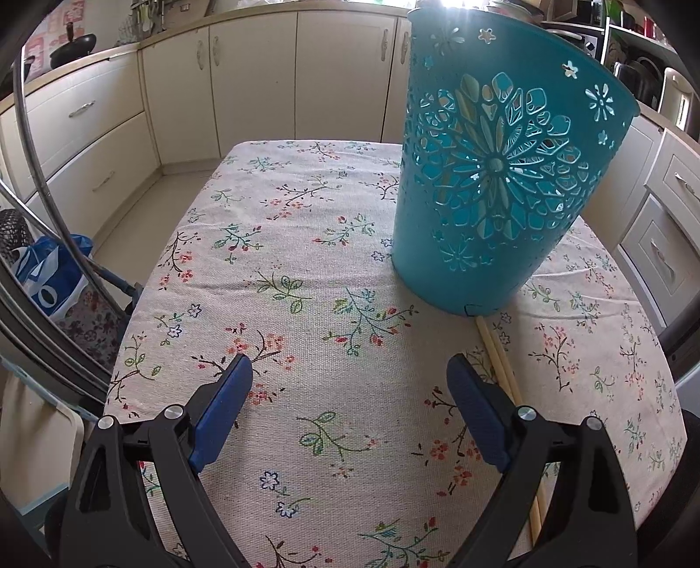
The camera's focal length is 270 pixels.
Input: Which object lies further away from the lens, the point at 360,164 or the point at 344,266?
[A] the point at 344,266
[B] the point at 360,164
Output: [B] the point at 360,164
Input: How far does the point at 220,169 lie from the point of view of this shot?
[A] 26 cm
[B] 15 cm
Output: [A] 26 cm
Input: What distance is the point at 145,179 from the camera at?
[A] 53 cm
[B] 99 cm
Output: [B] 99 cm
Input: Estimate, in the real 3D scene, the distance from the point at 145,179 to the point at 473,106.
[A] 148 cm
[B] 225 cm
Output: [A] 148 cm
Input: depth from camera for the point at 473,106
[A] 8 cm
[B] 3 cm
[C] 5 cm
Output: [A] 8 cm
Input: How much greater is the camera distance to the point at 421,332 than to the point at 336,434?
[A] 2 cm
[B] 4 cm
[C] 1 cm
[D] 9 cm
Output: [B] 4 cm
